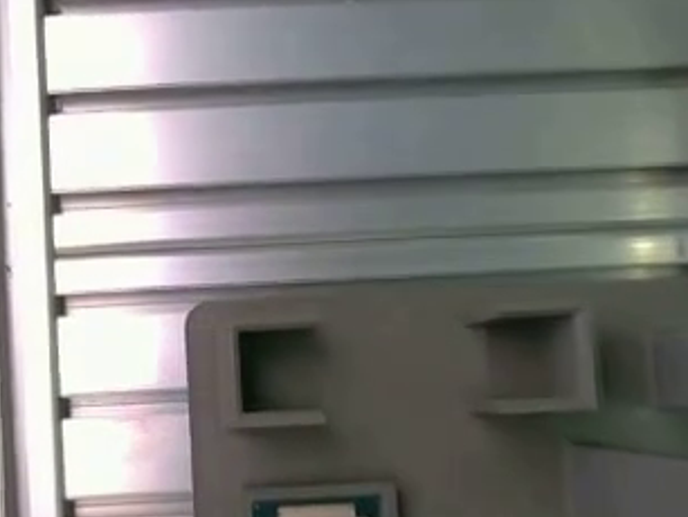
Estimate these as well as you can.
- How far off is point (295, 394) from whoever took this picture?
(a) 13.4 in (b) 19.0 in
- a
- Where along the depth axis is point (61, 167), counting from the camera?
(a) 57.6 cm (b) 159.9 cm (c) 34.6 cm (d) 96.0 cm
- c
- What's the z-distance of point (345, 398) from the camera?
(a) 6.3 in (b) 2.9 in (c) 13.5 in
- c
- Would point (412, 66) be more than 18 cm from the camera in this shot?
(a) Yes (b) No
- a
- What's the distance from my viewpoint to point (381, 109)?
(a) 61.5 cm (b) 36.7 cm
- b
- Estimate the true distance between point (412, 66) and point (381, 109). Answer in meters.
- 0.021 m
